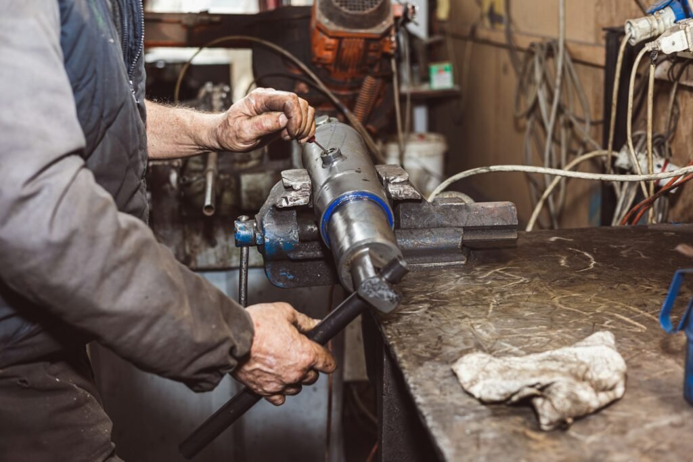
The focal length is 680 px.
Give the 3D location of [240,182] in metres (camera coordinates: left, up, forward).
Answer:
(0.32, 0.15, 2.04)

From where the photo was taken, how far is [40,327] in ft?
3.26

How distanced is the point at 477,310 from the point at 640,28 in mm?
894

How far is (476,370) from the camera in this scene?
0.82 metres

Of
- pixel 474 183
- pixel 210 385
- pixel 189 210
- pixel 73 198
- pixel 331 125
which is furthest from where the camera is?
pixel 474 183

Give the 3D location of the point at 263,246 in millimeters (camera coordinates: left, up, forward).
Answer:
(152, -29, 1243)

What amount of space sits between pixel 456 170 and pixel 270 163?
2779 millimetres

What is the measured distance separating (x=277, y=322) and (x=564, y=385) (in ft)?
1.34

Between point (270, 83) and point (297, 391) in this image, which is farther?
point (270, 83)

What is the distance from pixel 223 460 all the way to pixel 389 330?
145cm

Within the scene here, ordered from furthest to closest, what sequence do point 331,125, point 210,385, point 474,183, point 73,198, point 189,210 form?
point 474,183
point 189,210
point 331,125
point 210,385
point 73,198

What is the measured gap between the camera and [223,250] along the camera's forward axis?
6.81 ft

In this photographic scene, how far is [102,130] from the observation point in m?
0.99

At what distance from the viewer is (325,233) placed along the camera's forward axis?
3.75ft

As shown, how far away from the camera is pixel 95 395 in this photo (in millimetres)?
1178

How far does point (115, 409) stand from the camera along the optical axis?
6.98 ft

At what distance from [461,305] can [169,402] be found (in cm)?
139

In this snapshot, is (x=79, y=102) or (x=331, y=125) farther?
(x=331, y=125)

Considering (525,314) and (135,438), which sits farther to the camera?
(135,438)

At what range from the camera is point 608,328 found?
96cm

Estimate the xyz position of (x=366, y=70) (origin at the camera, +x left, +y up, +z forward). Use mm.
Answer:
(-66, 530, 2238)

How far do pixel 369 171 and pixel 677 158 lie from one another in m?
1.01

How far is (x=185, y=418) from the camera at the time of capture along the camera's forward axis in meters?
2.18
